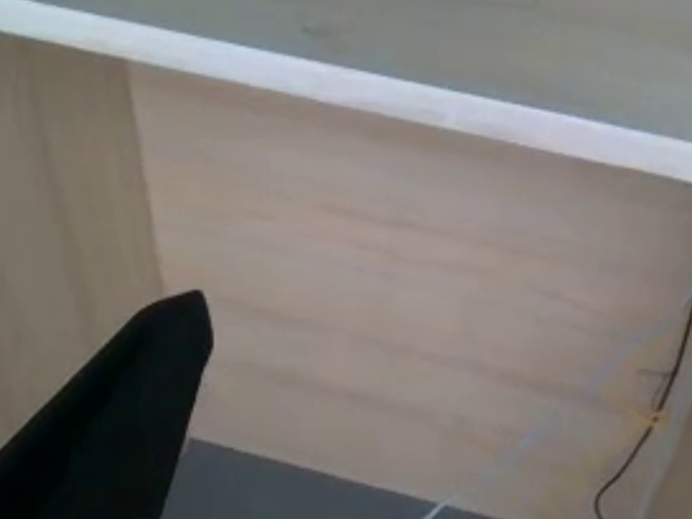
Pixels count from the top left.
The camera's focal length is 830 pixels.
Measure how far point <454, 492> and point <179, 278> are from each other.
(a) 1.121m
(b) 0.516m
Answer: b
Give me the depth of point <634, 349>.
(a) 1.714m
(b) 3.008m
(c) 0.977m
Answer: c
depth check: point <454, 492> beyond point <647, 159>?
(a) Yes
(b) No
Answer: a
depth from camera for point <220, 227>
(a) 0.608m
(b) 1.067m
Answer: b
depth from camera for point <179, 278>
(a) 2.250m
(b) 1.144m
Answer: b
Please determine how far apart point <489, 497> and point <647, 159> are.
(a) 2.054m
(b) 0.490m
(c) 0.240m
(d) 1.003m
Answer: d
How far is point <515, 87> from point <220, 227>?
(a) 0.750m
(b) 1.307m
(c) 0.430m
Answer: a
Which is the more faraway one, point <515, 87> or point <489, 497>?
(a) point <489, 497>
(b) point <515, 87>
Answer: a
